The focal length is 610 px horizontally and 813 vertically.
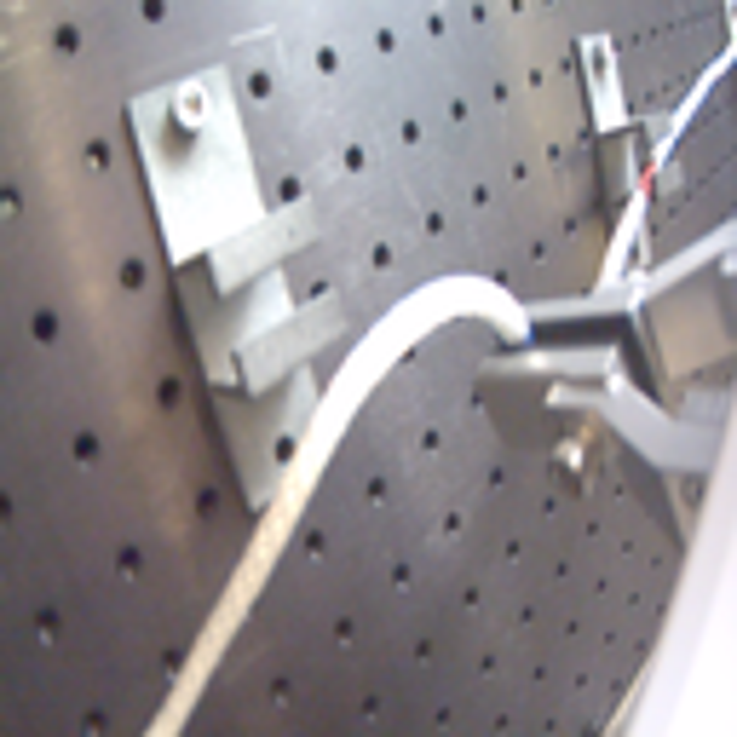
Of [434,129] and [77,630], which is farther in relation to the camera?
[434,129]

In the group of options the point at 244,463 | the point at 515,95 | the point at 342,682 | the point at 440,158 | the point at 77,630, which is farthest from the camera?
the point at 515,95

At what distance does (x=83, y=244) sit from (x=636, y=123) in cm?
22.3

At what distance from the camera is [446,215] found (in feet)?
0.659

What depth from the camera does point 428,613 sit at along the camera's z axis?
198 mm

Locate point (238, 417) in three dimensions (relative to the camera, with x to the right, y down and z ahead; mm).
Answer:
(-35, 9, 154)

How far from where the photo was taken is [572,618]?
9.77 inches

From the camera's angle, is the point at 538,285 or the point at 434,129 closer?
the point at 434,129

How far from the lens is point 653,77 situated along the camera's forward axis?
29.4 centimetres

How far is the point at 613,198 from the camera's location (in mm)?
256

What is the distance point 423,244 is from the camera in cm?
19.5

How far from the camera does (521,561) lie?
0.226 m

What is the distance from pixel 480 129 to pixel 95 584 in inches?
6.64

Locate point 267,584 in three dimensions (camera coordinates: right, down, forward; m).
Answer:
(-0.030, 0.044, 0.163)

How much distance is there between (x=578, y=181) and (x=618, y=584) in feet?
0.475

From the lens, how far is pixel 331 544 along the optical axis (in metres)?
0.176

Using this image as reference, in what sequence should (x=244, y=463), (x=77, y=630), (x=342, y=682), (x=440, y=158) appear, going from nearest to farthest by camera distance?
(x=77, y=630) → (x=244, y=463) → (x=342, y=682) → (x=440, y=158)

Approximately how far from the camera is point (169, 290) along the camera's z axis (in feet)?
0.481

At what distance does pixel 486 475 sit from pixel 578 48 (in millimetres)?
150

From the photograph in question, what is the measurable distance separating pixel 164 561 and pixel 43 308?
0.185 feet

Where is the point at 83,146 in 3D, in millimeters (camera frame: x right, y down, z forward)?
(-71, -41, 132)

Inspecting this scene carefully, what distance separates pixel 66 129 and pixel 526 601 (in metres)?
0.202
